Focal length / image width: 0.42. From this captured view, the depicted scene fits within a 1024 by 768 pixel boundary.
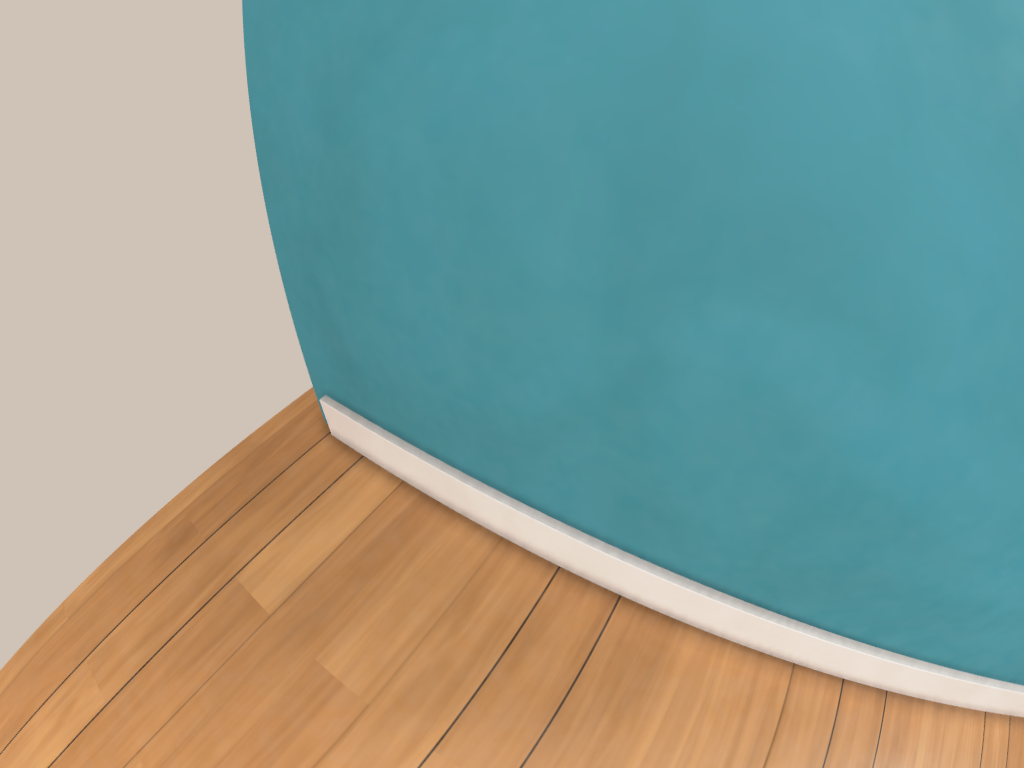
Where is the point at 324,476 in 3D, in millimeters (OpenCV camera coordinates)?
(-433, 214, 921)

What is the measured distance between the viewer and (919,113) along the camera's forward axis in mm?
180

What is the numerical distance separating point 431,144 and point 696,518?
0.592 metres

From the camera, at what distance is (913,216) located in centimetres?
22.8

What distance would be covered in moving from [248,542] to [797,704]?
1140 mm

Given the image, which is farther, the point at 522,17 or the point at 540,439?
the point at 540,439

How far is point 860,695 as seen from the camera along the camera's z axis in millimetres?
488

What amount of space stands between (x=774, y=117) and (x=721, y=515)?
18.77 inches

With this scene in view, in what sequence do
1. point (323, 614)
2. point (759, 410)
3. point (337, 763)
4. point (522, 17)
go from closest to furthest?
point (522, 17), point (759, 410), point (337, 763), point (323, 614)

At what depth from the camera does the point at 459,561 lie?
2.560ft

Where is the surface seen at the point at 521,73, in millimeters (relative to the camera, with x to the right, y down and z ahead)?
(9, -302, 346)

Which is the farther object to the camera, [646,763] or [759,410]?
[646,763]

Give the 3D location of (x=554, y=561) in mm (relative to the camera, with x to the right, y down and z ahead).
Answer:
(81, 338, 775)

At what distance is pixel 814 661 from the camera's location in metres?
0.544

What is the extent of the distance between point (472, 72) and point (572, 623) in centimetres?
82.8

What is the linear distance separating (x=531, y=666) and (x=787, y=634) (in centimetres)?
44.5

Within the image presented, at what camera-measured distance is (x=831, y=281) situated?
303 mm

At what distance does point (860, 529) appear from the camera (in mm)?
401

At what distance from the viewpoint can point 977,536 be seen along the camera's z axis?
0.958 ft

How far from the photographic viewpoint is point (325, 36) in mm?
414

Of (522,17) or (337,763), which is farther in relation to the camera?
(337,763)

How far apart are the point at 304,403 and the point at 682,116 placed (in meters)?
1.120

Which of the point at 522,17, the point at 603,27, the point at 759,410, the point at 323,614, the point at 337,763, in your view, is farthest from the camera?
the point at 323,614
